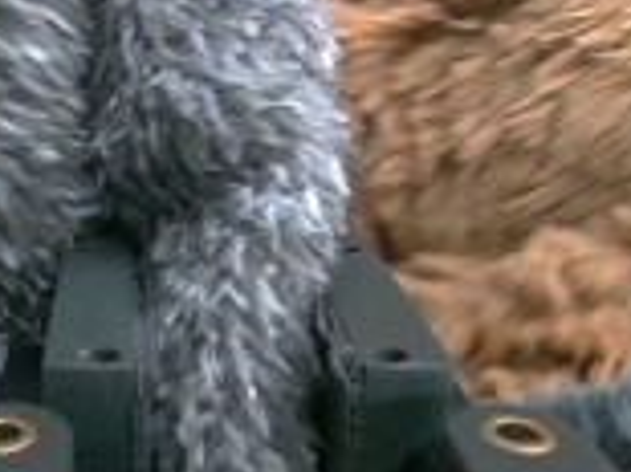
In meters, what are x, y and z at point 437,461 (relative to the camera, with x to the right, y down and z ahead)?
(0.010, 0.019, 0.076)

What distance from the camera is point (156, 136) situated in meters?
0.095

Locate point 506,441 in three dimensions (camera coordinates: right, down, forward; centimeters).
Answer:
(1.6, 1.7, 7.7)

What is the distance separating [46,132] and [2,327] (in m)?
0.023

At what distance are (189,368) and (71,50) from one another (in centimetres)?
4.1

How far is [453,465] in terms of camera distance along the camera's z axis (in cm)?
7.3

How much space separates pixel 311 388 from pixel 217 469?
0.042ft

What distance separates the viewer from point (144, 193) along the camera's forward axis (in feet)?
0.317

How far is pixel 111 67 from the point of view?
0.327 feet

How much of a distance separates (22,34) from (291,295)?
43 millimetres

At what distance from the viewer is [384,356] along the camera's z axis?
8.1cm

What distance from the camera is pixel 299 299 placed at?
0.294 feet

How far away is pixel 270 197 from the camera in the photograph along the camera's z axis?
0.094 metres

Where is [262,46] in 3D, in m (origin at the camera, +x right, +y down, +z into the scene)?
(-0.006, -0.021, 0.101)

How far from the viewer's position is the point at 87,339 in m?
0.080

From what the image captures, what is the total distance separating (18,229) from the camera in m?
0.095

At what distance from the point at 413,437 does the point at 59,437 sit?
31 millimetres
